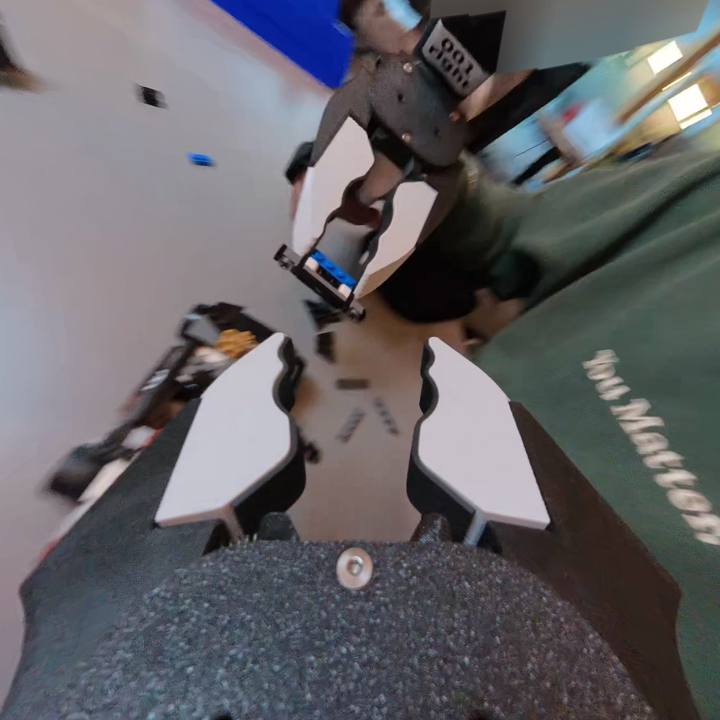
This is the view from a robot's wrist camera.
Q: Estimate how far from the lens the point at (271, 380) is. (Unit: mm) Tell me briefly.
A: The estimated depth of the point at (271, 380) from the camera is 97mm.
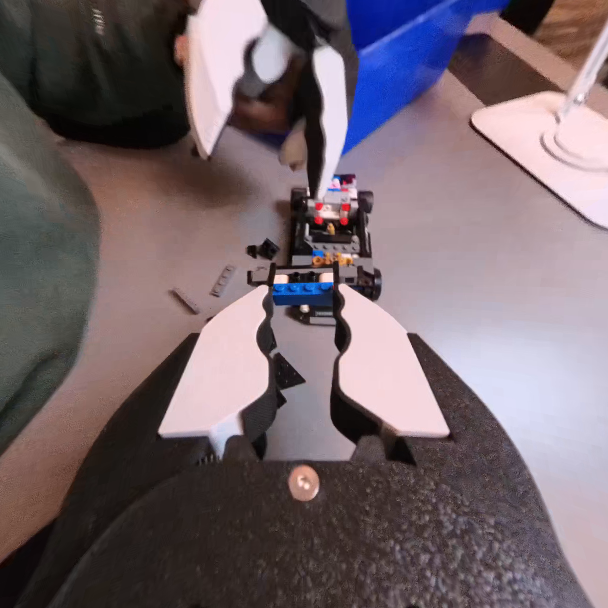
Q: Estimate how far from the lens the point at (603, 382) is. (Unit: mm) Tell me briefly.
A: The estimated depth of the point at (603, 382) from the camera is 190mm.
